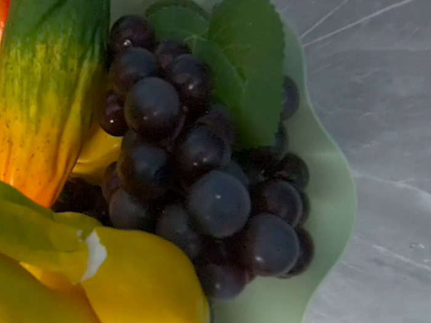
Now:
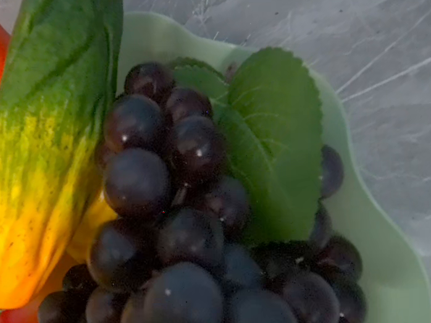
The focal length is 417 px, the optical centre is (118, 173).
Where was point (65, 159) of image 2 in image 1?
[71, 80]
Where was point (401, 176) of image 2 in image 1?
[346, 111]
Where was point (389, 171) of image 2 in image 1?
[338, 107]
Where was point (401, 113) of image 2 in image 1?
[352, 58]
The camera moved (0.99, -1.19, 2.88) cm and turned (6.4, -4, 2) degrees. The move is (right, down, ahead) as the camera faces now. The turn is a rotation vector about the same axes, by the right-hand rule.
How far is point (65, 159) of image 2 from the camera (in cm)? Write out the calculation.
Match in image 1: (71, 80)
Lens distortion: small, but non-square pixels can throw off triangulation
Estimated depth ~ 14.1 cm
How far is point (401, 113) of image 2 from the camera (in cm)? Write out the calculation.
Match in image 1: (352, 58)
Lens distortion: small, but non-square pixels can throw off triangulation
Estimated depth ~ 18.4 cm
